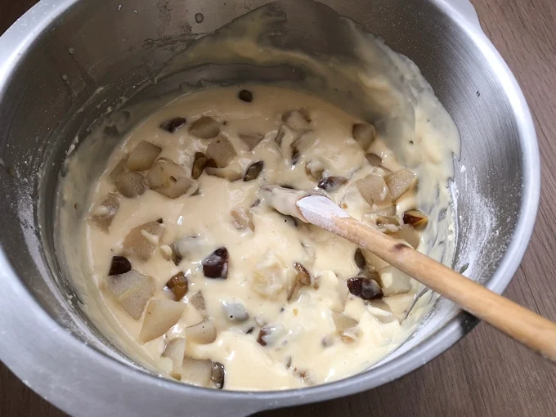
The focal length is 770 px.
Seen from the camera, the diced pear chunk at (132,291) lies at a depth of 34.4 cm.
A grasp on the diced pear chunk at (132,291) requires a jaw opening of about 1.9 cm.
